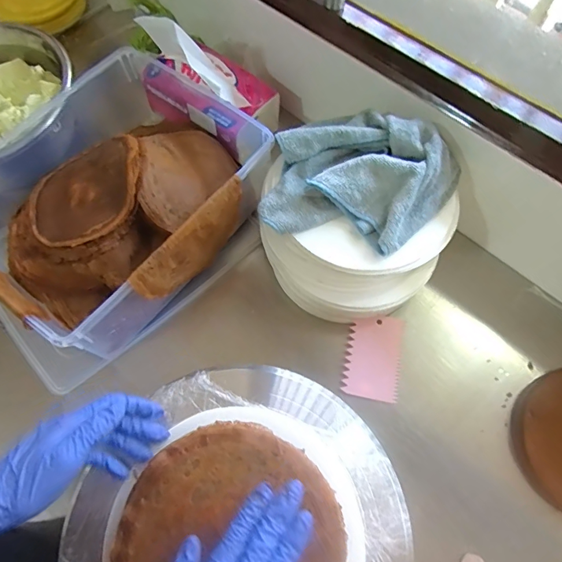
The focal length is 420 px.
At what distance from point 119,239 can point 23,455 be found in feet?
0.981

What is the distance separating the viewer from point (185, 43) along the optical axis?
57.9 centimetres

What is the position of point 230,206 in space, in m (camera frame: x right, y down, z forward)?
(-0.063, -0.093, 0.520)

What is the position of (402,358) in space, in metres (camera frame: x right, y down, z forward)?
(0.158, 0.101, 0.549)

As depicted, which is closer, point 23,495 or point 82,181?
point 23,495

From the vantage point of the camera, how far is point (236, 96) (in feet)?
1.974

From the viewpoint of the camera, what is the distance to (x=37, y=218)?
0.561m

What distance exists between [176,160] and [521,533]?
24.28 inches

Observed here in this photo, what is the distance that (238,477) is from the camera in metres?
0.347

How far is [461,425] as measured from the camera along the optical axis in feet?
1.683

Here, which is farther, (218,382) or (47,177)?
(47,177)

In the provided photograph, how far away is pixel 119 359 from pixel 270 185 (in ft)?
1.021

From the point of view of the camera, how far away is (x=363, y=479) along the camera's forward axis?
1.243ft

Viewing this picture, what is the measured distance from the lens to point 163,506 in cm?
33.8

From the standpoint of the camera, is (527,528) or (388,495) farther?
(527,528)

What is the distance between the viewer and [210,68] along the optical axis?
588 mm

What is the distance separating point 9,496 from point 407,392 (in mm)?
425

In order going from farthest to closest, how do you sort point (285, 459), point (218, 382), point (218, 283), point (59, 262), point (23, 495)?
point (218, 283) → point (59, 262) → point (218, 382) → point (285, 459) → point (23, 495)

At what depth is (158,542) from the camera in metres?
0.328

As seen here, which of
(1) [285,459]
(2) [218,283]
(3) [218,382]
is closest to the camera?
(1) [285,459]

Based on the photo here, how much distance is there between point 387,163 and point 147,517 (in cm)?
41.7

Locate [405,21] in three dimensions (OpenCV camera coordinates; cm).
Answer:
(14.5, -30.4, 49.0)

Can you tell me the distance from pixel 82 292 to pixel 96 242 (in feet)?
0.274
